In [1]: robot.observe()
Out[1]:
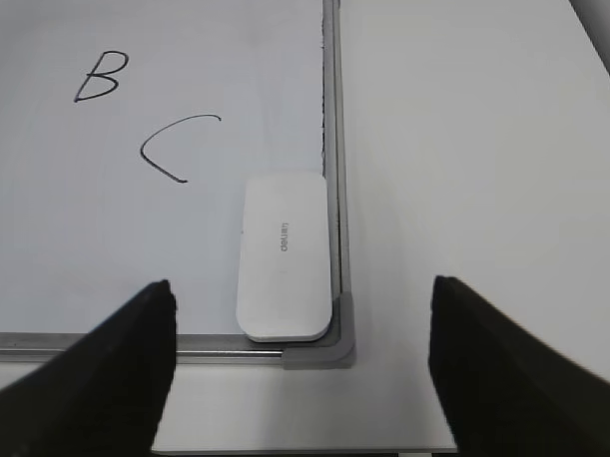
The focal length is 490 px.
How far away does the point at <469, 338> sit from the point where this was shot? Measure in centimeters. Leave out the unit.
9.8
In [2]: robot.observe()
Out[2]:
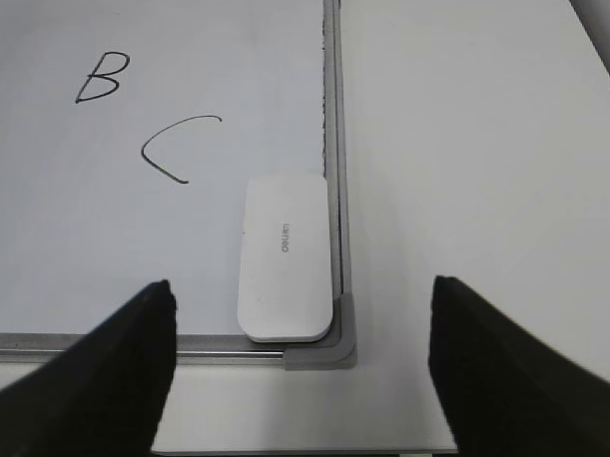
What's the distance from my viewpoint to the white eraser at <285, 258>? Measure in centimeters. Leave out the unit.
33.7
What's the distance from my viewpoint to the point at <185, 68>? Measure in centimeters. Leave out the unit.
49.5
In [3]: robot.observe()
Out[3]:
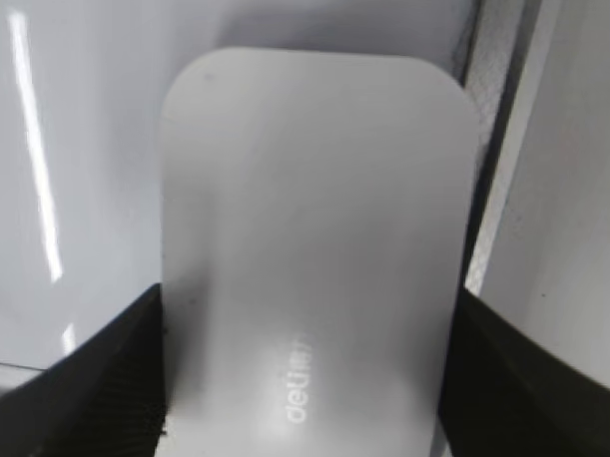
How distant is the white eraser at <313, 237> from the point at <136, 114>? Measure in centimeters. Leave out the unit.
7.3
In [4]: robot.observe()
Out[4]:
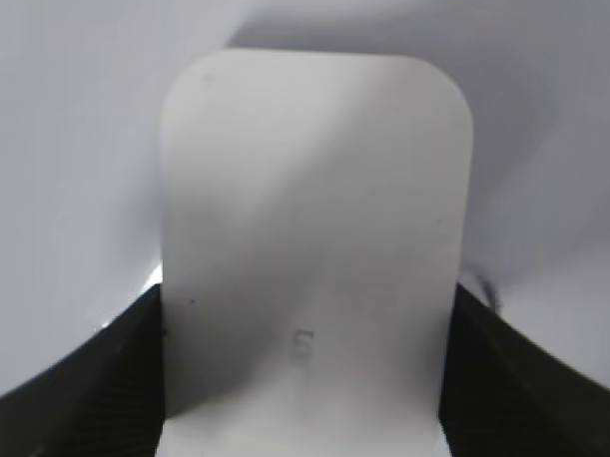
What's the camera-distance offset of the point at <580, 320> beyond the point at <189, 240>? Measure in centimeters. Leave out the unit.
4.5
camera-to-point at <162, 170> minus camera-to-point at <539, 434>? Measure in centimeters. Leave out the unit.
2.7
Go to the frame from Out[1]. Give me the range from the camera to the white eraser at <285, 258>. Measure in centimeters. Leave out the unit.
33.7
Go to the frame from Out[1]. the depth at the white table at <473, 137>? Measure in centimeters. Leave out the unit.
43.7
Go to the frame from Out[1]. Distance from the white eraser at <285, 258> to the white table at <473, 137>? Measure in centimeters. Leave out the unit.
21.8
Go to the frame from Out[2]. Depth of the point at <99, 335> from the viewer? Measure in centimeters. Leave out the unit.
9.1
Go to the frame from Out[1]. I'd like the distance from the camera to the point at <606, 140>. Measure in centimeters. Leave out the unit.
43.1
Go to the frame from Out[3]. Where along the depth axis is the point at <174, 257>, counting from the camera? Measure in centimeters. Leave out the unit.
10.0
